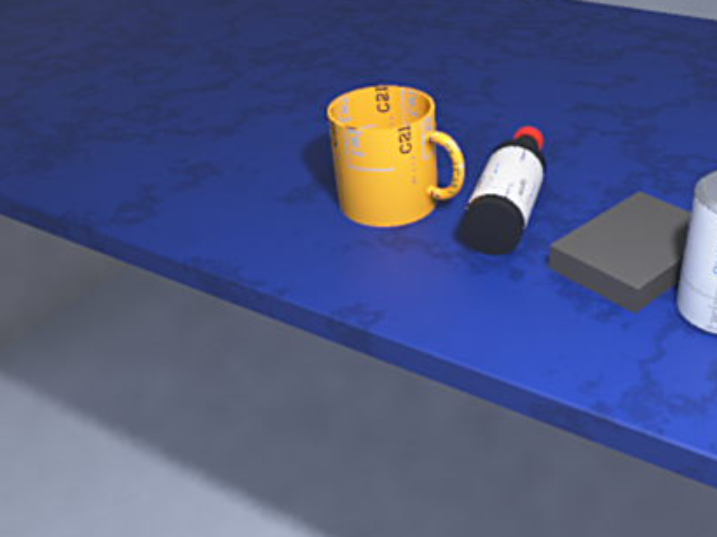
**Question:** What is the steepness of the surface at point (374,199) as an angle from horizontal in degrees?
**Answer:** 89°.

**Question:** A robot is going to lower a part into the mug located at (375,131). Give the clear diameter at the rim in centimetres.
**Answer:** 9.1 centimeters.

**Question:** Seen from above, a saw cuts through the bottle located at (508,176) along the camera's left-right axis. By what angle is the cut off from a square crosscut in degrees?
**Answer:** 24°.

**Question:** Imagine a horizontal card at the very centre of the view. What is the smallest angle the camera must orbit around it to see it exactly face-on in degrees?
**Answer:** 56°.

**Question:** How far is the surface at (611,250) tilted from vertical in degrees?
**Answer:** 90°.

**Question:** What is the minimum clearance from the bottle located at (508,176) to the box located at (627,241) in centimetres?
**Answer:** 2.8 centimeters.

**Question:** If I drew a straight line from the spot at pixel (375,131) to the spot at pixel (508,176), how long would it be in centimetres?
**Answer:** 12.3 centimeters.

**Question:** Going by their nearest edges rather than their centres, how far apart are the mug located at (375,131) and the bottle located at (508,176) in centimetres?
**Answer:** 1.3 centimeters.

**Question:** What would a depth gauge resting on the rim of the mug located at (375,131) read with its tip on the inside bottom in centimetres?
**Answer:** 9.5 centimeters.

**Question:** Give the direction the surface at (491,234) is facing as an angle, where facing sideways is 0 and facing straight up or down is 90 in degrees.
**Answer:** 0°.

